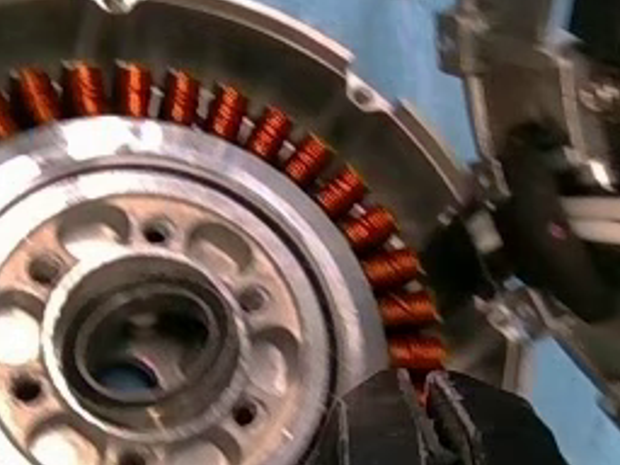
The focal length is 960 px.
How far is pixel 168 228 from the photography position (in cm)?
11.4

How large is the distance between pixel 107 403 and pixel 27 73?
1.67 inches

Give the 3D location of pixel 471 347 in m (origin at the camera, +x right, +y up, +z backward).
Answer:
(0.021, -0.015, -0.121)

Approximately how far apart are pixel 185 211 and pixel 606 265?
4.9 centimetres

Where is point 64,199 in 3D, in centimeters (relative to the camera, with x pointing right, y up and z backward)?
(-2.8, 0.4, -11.1)

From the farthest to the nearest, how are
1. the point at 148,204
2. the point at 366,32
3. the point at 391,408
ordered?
1. the point at 366,32
2. the point at 148,204
3. the point at 391,408

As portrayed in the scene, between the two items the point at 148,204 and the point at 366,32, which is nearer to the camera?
the point at 148,204

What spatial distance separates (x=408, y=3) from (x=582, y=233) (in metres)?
0.085

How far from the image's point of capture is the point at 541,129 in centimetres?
10.9

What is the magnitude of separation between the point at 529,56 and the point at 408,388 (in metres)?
0.040

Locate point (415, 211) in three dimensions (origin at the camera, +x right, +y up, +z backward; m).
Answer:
(0.014, 0.002, -0.128)

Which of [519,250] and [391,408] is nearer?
[391,408]

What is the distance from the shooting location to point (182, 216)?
4.49 inches

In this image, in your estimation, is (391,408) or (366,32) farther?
(366,32)

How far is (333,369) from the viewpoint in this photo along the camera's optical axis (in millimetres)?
113

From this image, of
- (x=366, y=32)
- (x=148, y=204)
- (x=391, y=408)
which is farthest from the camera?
(x=366, y=32)

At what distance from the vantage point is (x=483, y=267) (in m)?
0.120

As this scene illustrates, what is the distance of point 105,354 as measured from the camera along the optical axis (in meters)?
0.110

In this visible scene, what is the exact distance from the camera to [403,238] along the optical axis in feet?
0.423

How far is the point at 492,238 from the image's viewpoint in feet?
0.388

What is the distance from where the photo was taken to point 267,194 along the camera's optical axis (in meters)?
0.120

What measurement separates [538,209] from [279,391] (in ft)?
0.118

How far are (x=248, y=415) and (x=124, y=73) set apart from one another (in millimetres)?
46
